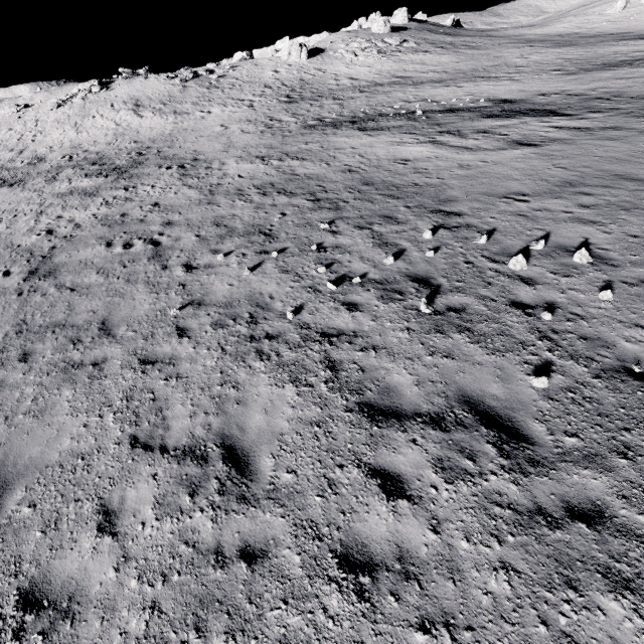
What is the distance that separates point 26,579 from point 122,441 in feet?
6.47

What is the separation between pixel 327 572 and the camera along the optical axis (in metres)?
3.84

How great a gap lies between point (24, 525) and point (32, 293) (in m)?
8.78

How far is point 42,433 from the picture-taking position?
20.1 feet

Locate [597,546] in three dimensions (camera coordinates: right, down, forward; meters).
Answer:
(3.12, 2.55, 3.65)

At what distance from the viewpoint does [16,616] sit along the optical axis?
13.0 ft

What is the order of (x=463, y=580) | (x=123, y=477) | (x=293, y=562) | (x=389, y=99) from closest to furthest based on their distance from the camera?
(x=463, y=580) < (x=293, y=562) < (x=123, y=477) < (x=389, y=99)

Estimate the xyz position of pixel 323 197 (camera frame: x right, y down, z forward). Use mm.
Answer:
(63, -5198, 13469)

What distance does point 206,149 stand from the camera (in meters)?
24.1

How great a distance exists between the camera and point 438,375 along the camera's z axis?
228 inches

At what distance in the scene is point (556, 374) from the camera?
5.46 meters

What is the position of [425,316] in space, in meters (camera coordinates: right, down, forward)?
(2.26, -0.12, 7.04)

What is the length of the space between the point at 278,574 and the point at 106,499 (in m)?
2.98

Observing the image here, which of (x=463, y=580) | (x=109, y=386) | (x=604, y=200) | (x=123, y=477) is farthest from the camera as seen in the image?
(x=604, y=200)

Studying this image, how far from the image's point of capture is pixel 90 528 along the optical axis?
464 centimetres

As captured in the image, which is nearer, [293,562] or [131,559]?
[293,562]

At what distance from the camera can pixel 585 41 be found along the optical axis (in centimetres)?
4200

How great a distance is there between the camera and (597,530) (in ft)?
12.4

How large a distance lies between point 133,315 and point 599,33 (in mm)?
81530

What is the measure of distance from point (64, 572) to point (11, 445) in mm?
3130

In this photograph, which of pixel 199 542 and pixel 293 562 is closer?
pixel 293 562

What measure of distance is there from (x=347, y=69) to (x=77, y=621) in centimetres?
5452

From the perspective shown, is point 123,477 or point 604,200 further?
point 604,200
